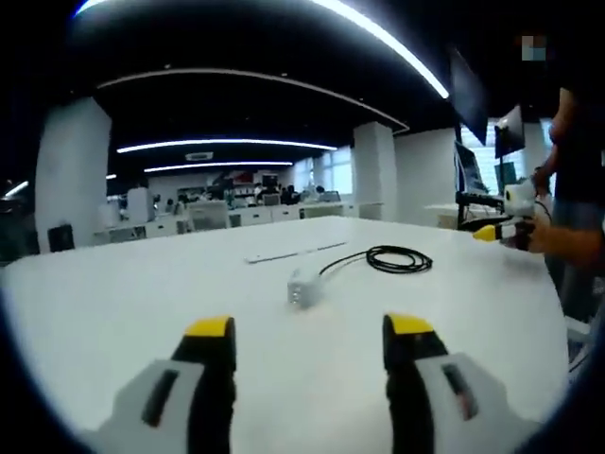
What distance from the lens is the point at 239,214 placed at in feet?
7.525

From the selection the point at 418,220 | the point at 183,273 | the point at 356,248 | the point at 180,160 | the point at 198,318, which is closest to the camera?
the point at 198,318

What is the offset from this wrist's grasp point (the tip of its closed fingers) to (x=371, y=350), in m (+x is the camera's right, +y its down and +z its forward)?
(0.061, 0.063, 0.026)

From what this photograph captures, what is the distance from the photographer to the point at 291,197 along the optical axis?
3.608 meters

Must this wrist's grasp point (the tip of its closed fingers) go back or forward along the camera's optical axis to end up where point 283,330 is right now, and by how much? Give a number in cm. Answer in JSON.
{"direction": "forward", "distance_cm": 6.8}

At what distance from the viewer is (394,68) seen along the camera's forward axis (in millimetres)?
2080

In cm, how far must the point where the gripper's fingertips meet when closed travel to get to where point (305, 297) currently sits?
12.8

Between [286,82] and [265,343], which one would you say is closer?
[265,343]

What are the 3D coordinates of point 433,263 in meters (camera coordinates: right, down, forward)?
(0.257, 0.075, 0.341)

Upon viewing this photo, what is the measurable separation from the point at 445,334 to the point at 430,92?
4079 millimetres

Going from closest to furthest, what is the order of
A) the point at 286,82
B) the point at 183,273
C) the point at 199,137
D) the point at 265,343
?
the point at 265,343 < the point at 183,273 < the point at 286,82 < the point at 199,137

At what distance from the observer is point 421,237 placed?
21.94 inches

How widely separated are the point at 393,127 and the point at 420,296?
523.3 cm

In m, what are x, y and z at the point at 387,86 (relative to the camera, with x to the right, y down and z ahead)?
(1.388, -2.416, 2.613)

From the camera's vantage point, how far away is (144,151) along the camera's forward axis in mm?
3755

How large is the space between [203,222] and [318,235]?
155.9 cm

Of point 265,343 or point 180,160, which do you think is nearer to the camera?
point 265,343

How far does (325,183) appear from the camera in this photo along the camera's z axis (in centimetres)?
620.2

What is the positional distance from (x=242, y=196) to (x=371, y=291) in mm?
5729

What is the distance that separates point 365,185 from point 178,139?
4.583m

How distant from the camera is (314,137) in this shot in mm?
5175

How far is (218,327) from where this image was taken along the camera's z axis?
0.269 ft

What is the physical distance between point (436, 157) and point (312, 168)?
3829mm

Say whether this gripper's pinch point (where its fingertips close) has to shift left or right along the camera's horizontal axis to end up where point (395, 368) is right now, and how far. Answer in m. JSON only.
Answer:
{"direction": "right", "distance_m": 0.041}

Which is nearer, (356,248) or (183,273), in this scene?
(183,273)

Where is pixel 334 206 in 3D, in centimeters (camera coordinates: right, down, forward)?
(44.3, -32.1, 319.3)

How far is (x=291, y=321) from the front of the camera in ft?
0.691
